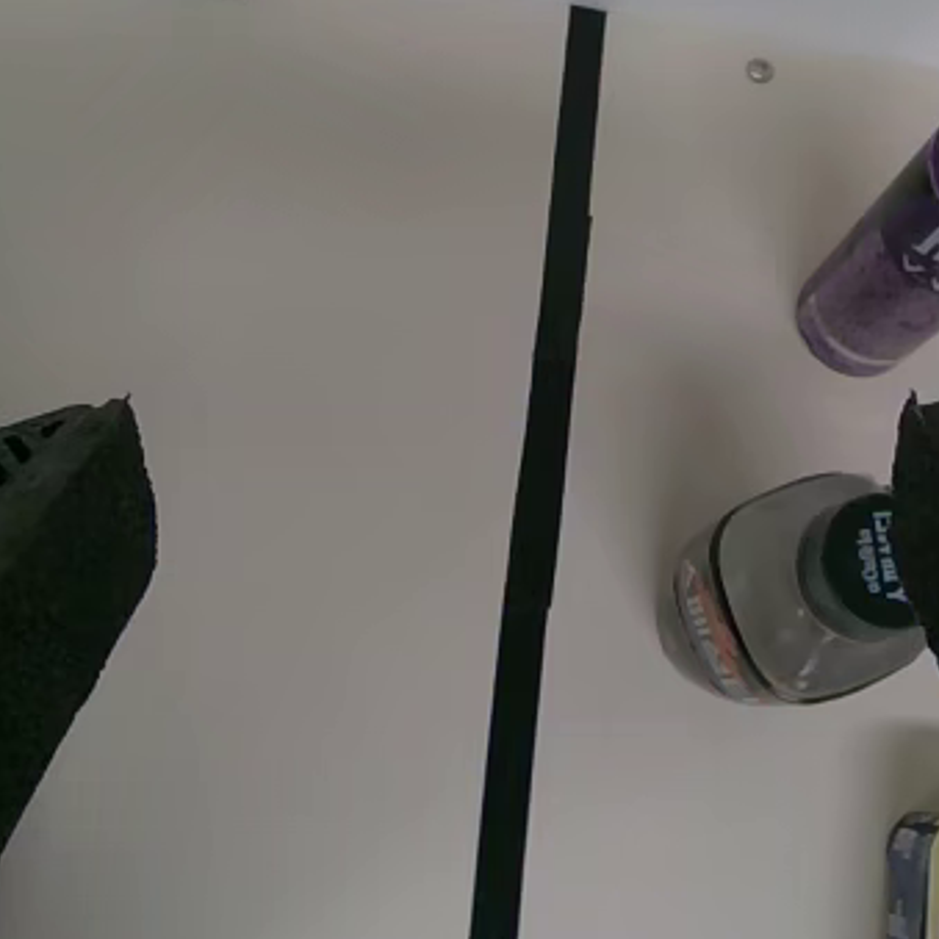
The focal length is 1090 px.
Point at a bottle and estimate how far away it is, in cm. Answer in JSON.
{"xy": [796, 599], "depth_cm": 31.8}
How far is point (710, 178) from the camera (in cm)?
52.0
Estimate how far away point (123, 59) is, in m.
0.494
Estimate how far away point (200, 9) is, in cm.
50.9
